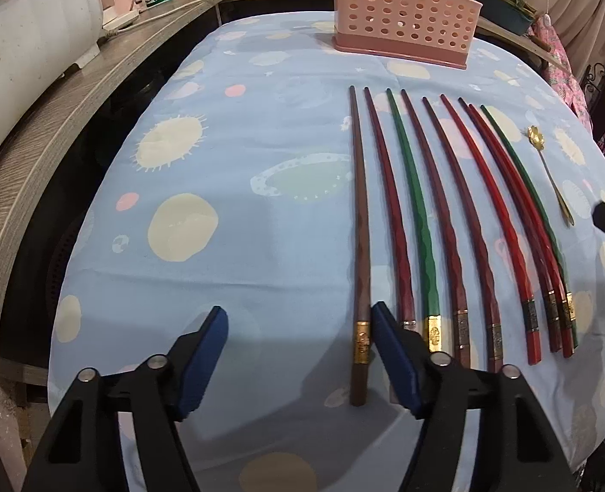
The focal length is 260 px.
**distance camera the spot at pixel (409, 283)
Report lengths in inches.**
5.0 inches

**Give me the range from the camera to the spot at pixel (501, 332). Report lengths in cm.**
11.1 centimeters

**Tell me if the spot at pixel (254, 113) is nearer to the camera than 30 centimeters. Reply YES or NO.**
YES

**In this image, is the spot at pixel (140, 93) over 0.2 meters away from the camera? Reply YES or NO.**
YES

